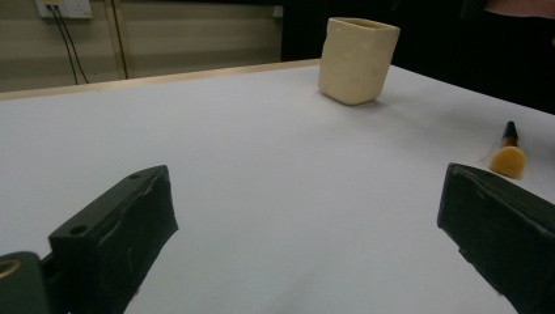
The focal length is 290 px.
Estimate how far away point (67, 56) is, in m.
1.189
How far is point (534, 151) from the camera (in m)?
0.360
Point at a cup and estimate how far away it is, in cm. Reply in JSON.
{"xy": [361, 39], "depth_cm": 36.6}
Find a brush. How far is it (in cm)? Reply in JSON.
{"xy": [507, 164], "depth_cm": 29.9}
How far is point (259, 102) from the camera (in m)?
0.398
